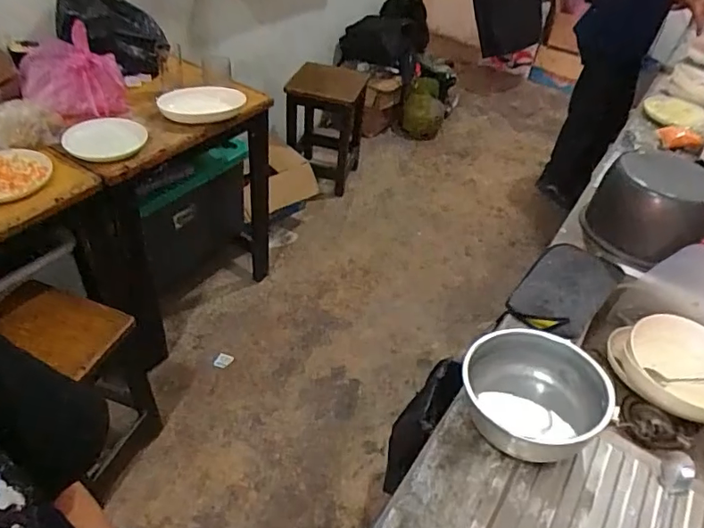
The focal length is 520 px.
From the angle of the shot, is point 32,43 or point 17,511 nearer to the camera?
point 17,511

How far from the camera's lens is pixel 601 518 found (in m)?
0.65

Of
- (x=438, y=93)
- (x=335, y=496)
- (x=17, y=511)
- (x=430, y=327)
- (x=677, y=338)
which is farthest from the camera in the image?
(x=438, y=93)

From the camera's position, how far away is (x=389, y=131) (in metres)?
2.56

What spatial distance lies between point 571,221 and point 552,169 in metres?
1.54

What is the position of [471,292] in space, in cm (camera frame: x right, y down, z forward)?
(44.6, 10.5, 194.2)

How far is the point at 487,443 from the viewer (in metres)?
0.70

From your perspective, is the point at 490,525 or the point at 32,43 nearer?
the point at 490,525

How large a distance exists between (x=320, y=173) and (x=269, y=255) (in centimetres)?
45.1

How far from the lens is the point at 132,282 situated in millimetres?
1470

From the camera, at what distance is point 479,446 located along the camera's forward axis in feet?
2.31

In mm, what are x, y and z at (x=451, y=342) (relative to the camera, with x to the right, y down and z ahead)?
(338, 269, 1778)

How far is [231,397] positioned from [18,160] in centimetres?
85.4

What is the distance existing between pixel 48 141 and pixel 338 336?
102.3cm

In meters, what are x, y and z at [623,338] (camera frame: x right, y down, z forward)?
(0.495, 0.136, 0.949)

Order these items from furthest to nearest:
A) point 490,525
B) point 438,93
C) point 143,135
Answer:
point 438,93, point 143,135, point 490,525

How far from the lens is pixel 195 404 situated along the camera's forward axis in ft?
5.07

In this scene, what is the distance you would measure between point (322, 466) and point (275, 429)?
175 millimetres

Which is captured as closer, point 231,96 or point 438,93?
point 231,96

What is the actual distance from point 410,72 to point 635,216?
172.9 centimetres

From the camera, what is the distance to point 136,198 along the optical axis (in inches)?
54.55

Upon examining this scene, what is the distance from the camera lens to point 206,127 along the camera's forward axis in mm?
1332

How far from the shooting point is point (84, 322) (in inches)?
45.01
